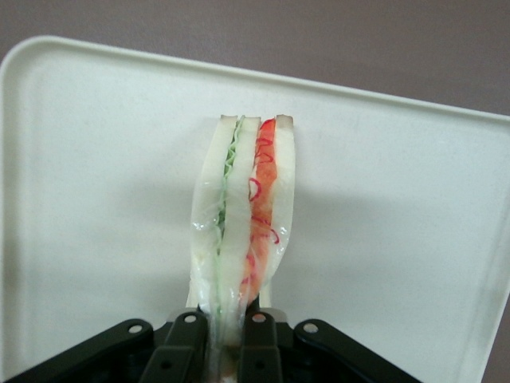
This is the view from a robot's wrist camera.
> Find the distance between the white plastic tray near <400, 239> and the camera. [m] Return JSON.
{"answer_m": 0.243}
